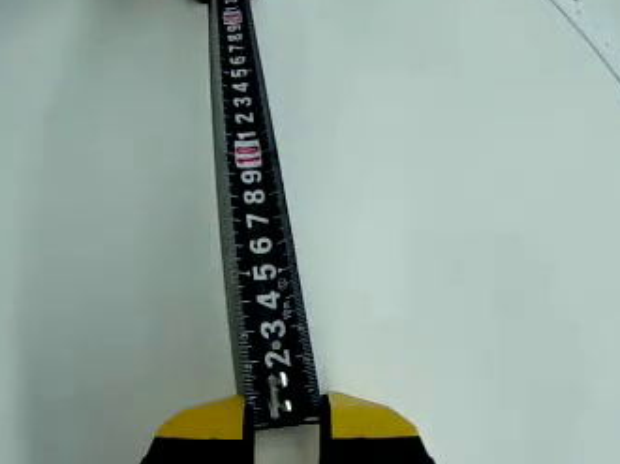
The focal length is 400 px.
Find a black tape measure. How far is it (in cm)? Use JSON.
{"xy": [269, 325], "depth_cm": 12.3}
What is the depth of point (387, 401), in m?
0.125
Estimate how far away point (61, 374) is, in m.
0.125
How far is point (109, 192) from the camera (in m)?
0.162
